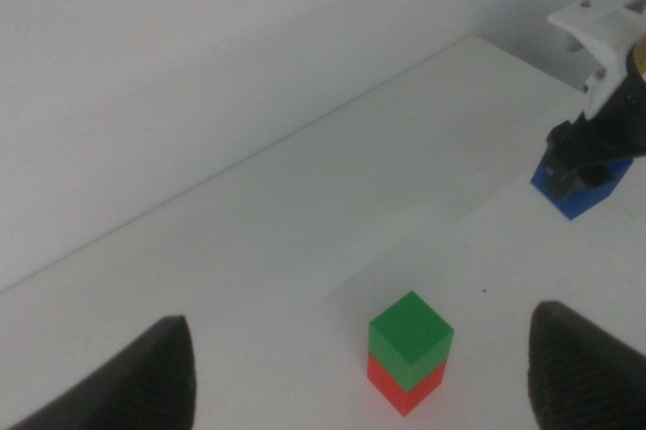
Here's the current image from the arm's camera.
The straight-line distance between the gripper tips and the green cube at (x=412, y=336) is 32.7 centimeters.
